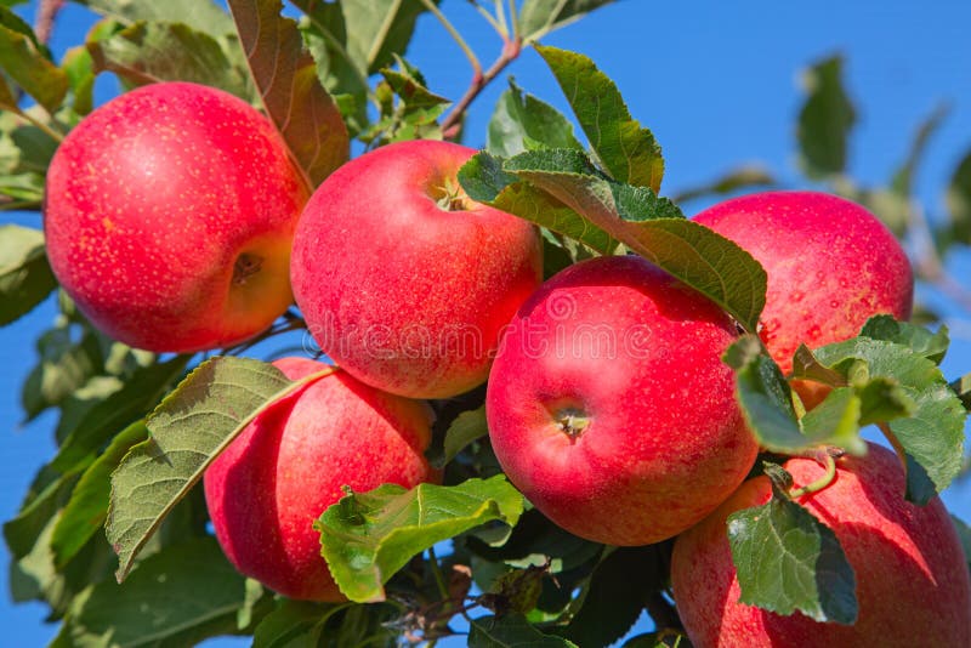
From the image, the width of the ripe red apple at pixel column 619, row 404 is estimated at 7.3cm.
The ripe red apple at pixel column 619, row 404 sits 38.5cm from the camera.
